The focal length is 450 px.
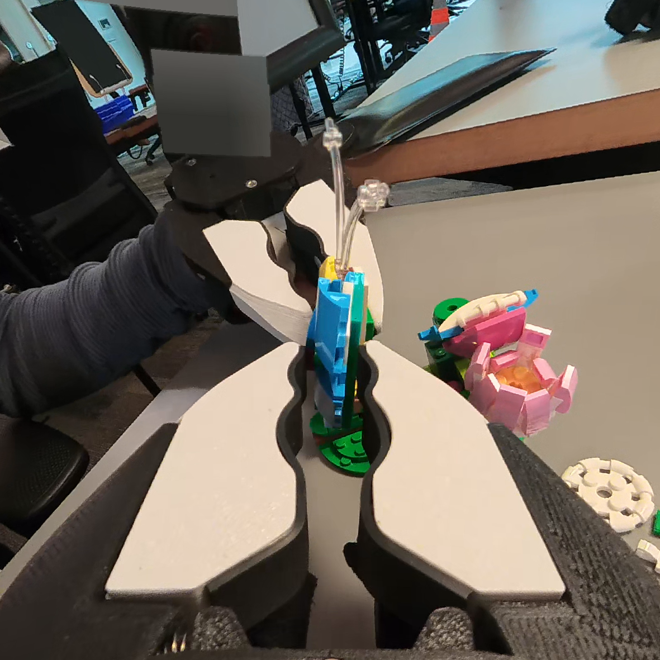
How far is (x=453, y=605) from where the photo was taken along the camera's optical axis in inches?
2.36

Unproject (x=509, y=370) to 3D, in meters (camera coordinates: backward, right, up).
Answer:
(-0.143, 0.058, -0.014)

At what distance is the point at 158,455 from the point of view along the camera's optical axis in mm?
85

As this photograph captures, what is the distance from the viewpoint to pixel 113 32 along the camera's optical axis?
16.640 feet

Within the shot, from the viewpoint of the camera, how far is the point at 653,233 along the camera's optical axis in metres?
0.261

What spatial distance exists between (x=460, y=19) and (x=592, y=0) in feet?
0.894

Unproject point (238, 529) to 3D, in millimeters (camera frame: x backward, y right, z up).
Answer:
(-69, -15, -33)

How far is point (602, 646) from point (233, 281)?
0.596ft

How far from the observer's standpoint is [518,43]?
0.513 m

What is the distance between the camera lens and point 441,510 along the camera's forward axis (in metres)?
0.073

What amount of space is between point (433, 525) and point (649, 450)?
0.138m

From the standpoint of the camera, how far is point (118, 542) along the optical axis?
0.067 m

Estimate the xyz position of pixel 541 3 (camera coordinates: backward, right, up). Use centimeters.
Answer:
(-64.6, 28.3, 42.7)

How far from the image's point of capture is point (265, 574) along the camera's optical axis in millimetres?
65

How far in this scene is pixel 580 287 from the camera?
24.5cm
